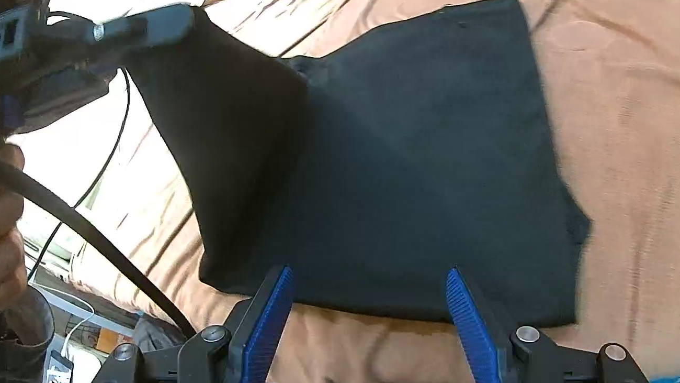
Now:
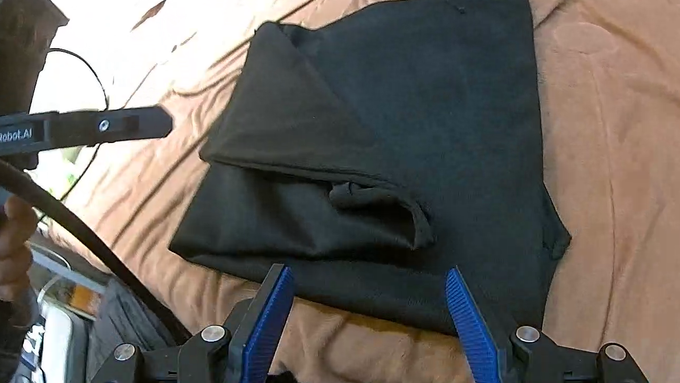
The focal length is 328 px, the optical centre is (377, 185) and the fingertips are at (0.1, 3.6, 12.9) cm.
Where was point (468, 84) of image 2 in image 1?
[476, 95]
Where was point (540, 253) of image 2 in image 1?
[563, 241]
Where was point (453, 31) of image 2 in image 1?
[455, 46]
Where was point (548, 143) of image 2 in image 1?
[559, 139]
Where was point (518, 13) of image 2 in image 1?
[514, 21]
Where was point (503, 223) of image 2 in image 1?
[526, 219]
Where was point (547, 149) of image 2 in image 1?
[558, 145]
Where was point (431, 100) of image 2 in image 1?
[442, 115]
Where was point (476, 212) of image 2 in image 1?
[496, 212]
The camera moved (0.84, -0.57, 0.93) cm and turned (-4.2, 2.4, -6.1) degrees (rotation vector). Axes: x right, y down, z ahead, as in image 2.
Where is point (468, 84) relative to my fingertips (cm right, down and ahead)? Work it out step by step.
Same point in image 1: (476, 95)
Lens distortion: small
Without the rotation = (476, 95) rotated by (4.2, -2.4, 6.1) degrees = (474, 80)
Parallax in x = 474 − 468 = 6 px, too small to triangulate
Estimated depth ≈ 22.3 cm
Right of the camera ≈ 6.6 cm
Down from the camera ≈ -7.3 cm
Offset = (right, down, depth) − fingertips = (6.6, -7.3, 22.3) − (0.1, 3.6, 12.9) = (6.5, -10.9, 9.4) cm
Between the fingers? no
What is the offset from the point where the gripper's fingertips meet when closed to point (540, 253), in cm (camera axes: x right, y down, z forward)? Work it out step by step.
Same point in image 1: (563, 241)
Lens distortion: too large to triangulate
Estimated depth ≈ 15.6 cm
Right of the camera ≈ 8.7 cm
Down from the camera ≈ 3.6 cm
Offset = (right, down, depth) − fingertips = (8.7, 3.6, 15.6) − (0.1, 3.6, 12.9) = (8.6, 0.0, 2.7) cm
Between the fingers? no
